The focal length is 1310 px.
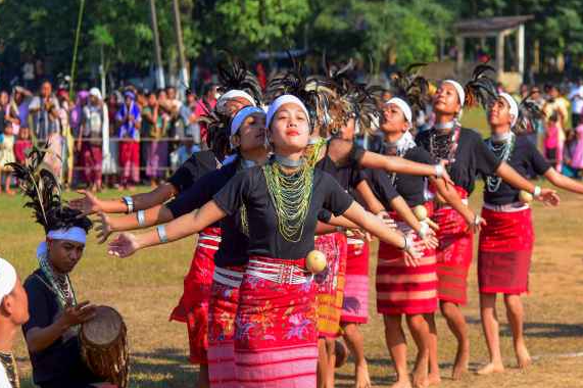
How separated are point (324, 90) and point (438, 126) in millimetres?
1960

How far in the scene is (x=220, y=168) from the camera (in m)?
7.16

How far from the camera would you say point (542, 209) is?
2267 cm

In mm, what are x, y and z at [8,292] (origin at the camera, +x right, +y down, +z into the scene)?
(-1056, 368, 4895)

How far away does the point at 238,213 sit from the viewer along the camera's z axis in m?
6.58

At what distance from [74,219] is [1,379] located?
301 centimetres

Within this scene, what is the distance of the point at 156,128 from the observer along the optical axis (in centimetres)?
2574

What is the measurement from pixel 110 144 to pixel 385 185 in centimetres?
1671

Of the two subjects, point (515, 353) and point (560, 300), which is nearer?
point (515, 353)

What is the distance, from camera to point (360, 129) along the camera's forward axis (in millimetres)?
9645

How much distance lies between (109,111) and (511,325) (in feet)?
53.3

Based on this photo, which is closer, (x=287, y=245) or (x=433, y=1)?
(x=287, y=245)

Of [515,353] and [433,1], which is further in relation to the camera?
[433,1]

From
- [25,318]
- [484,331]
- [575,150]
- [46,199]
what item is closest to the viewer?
[25,318]

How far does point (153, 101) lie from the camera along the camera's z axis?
25.9 m

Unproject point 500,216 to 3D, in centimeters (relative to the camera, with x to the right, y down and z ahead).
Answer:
(172, 19, 1071)

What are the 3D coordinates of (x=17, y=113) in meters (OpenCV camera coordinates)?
(-5.26, -1.54, 25.32)

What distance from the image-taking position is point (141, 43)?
4499 cm

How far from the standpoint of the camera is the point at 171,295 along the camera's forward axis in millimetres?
14144

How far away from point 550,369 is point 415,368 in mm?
1221

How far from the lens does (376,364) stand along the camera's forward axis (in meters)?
11.0

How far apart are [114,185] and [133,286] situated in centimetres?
1059

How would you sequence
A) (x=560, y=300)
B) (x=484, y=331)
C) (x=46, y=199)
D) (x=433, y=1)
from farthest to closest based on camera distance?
1. (x=433, y=1)
2. (x=560, y=300)
3. (x=484, y=331)
4. (x=46, y=199)
